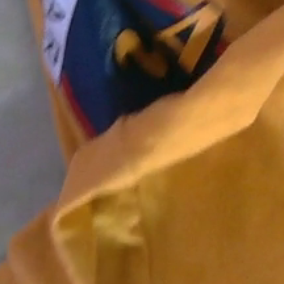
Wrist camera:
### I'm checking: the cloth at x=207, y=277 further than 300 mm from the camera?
No

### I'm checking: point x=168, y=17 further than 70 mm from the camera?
Yes

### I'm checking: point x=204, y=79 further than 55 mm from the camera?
Yes

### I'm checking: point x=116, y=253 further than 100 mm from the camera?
Yes

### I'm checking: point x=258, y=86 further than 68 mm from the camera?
Yes

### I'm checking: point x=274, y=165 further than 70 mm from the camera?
Yes

